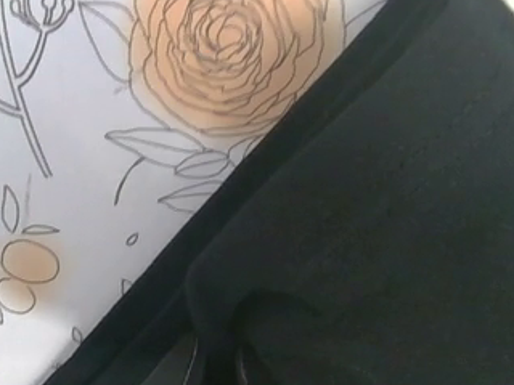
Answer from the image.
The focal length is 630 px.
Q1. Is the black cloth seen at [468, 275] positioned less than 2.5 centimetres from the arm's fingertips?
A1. No.

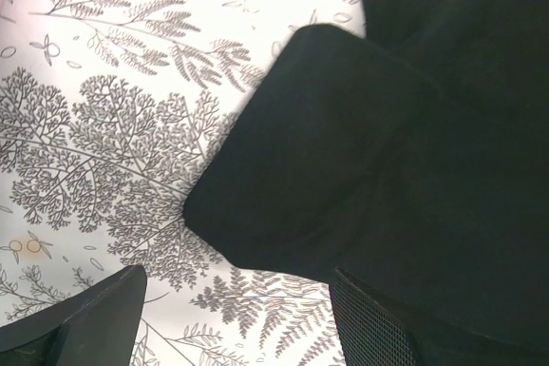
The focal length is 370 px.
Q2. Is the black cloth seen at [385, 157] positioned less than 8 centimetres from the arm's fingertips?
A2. No.

